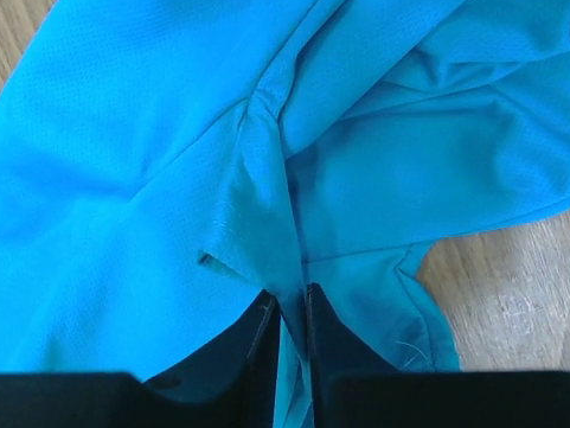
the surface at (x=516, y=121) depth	144mm
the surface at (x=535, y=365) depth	163mm
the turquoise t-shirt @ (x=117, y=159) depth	164mm
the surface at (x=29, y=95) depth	164mm
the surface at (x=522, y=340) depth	163mm
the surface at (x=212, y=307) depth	166mm
